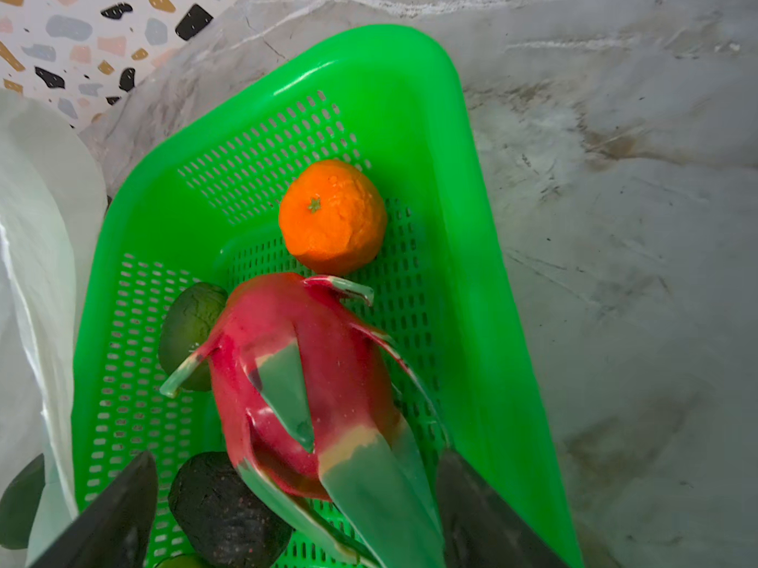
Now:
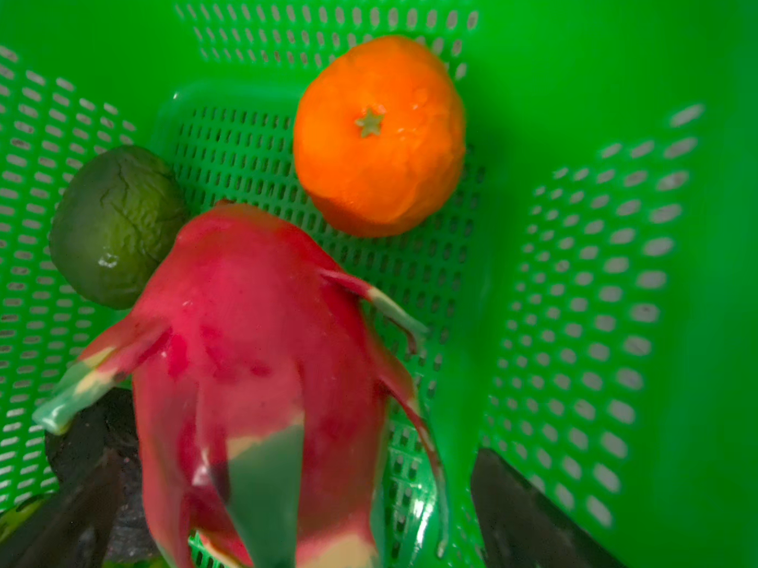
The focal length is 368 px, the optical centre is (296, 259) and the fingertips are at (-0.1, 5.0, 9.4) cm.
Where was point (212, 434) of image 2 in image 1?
[247, 359]
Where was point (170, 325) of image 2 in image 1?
[223, 330]
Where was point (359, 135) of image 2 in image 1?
[311, 213]
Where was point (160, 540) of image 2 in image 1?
[235, 451]
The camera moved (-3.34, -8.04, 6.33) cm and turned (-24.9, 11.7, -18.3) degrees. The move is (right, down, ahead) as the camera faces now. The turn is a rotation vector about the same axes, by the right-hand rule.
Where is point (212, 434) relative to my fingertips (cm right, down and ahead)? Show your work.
Match in image 1: (247, 359)
Lens distortion: small
Corrected for the turn = (247, 359) rotated by (24.9, -11.7, 18.3) degrees = (164, 165)
Disparity in y = 165 - 434 = -269 px
Pixels from centre = 165 - 259 = -94 px
Depth = (focal length * move down - pixels from centre * move ahead) / disparity = (368 * (-8.04) - (-94) * 6.33) / (-269) = (-2958.72 - (-595.02)) / (-269) = -2363.7 / (-269) = 8.8 cm
Right of the camera: about -2.0 cm
Down from the camera: about 3.9 cm
Offset = (right, down, depth) - fingertips = (-2.0, 3.9, 8.8) - (-0.1, 5.0, 9.4) = (-1.9, -1.1, -0.6) cm
Between the fingers? maybe
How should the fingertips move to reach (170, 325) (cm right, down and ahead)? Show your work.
Match in image 1: (223, 330)
Lens distortion: small
Corrected for the turn = (223, 330) rotated by (24.9, -11.7, 18.3) degrees = (144, 126)
Disparity in y = 126 - 325 = -199 px
Pixels from centre = 126 - 259 = -133 px
Depth = (focal length * move down - pixels from centre * move ahead) / disparity = (368 * (-8.04) - (-133) * 6.33) / (-199) = (-2958.72 - (-841.89)) / (-199) = -2116.83 / (-199) = 10.6 cm
Right of the camera = (x - centre x) * depth / focal length = (170 - 296) * 10.6 / 368 = -3.6 cm
Down from the camera = (y - centre y) * depth / focal length = (325 - 259) * 10.6 / 368 = 1.9 cm
Offset = (right, down, depth) - fingertips = (-3.6, 1.9, 10.6) - (-0.1, 5.0, 9.4) = (-3.5, -3.1, 1.2) cm
Between the fingers? no
